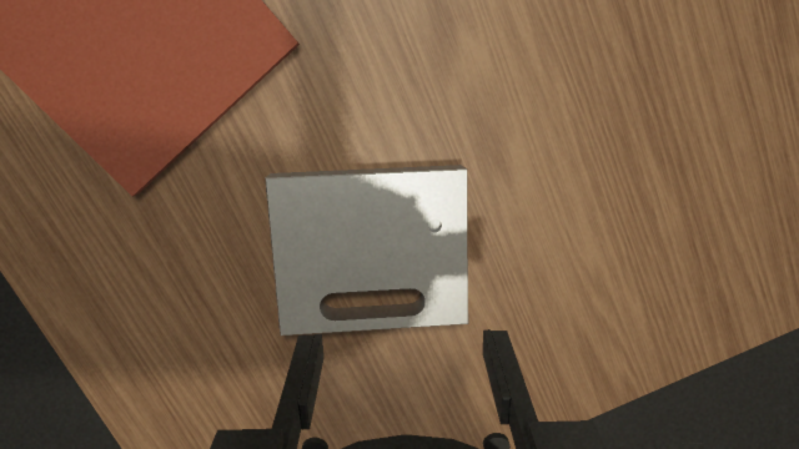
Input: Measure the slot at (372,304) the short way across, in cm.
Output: around 1.3 cm
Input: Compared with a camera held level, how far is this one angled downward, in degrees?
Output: around 76 degrees
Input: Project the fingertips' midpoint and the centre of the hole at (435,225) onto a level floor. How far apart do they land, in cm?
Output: around 2.9 cm
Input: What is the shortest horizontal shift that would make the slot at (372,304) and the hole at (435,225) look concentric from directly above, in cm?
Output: around 4.5 cm
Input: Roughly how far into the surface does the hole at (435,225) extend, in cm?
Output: around 0.5 cm
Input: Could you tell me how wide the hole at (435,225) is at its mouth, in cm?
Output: around 0.6 cm
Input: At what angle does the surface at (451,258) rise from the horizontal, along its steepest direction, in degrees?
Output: around 0 degrees
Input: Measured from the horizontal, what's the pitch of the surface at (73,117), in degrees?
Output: around 0 degrees
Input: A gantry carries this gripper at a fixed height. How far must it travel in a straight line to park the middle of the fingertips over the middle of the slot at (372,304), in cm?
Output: around 1.7 cm
